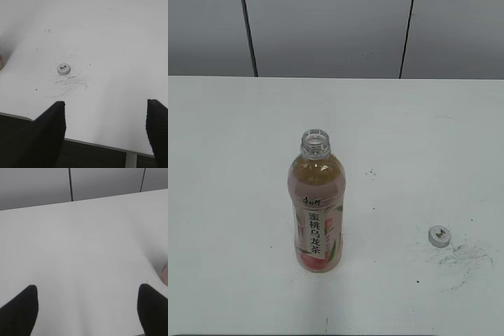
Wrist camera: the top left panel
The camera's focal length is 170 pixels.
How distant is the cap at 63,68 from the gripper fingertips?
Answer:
0.319 m.
